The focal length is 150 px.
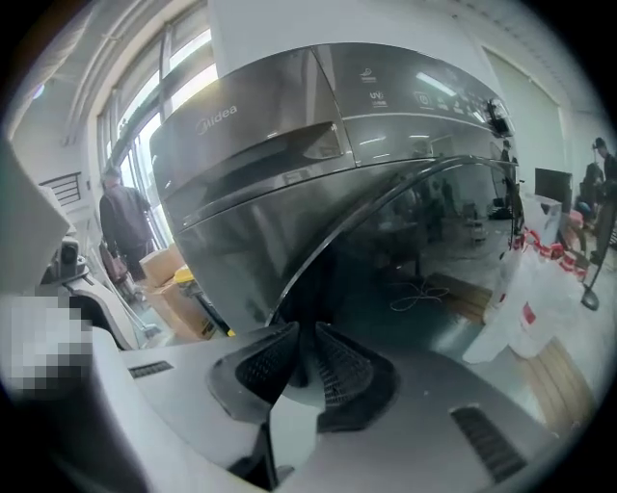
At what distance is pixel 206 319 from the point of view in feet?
2.627

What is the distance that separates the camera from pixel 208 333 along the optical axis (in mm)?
821

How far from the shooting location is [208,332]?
0.822 m

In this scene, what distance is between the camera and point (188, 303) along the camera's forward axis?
0.708m

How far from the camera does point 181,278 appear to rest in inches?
23.23
